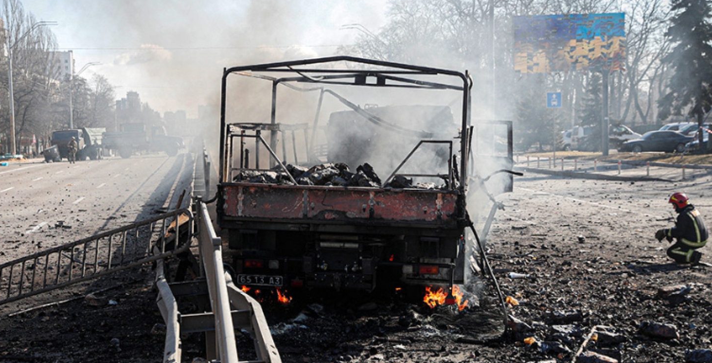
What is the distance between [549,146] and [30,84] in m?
47.2

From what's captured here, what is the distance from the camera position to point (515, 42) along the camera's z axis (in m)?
39.9

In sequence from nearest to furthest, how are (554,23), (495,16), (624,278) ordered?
(624,278), (554,23), (495,16)

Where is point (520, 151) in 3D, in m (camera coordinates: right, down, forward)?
(12.89, -2.33, 57.07)

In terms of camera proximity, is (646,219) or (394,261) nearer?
(394,261)

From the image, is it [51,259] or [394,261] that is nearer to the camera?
[394,261]

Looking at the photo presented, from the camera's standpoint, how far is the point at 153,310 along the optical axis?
22.5ft

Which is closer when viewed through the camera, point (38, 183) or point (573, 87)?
point (38, 183)

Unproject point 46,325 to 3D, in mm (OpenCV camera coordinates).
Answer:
(-2835, 1318, 6342)

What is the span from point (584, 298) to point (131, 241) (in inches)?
282

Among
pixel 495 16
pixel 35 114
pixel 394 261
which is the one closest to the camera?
pixel 394 261

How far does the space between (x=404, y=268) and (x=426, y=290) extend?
660 mm

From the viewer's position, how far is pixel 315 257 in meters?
6.81

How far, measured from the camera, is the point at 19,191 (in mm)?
21190

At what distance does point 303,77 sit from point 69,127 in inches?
2820

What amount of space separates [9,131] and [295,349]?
66.6m

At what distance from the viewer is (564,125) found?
219ft

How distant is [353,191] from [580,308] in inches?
103

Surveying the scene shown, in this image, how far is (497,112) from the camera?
3230cm

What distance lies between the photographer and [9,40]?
57.4 meters

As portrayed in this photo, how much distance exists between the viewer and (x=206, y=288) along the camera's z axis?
19.9 ft

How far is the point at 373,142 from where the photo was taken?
33.0 feet

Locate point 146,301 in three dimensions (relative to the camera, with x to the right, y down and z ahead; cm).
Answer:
(-218, 125, 729)
